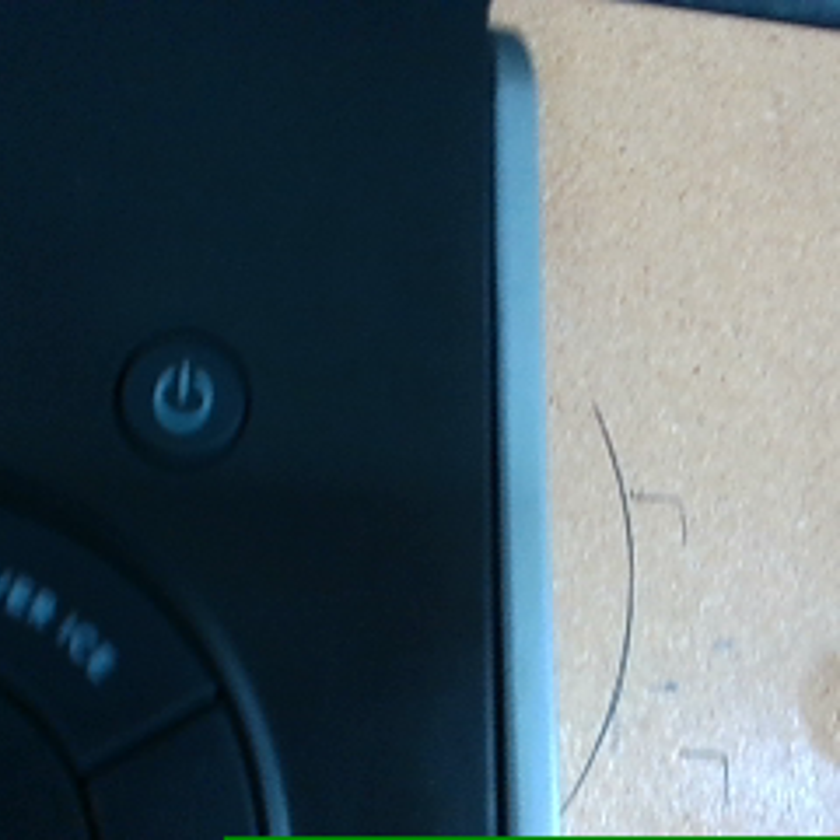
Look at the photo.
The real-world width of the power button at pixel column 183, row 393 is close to 12 millimetres.
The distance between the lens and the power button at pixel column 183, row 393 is 100 millimetres.
